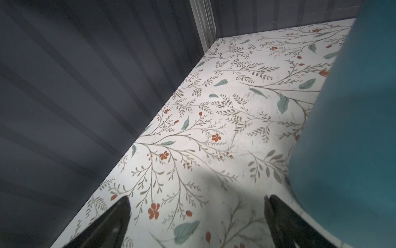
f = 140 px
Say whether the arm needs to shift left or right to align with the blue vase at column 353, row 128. right
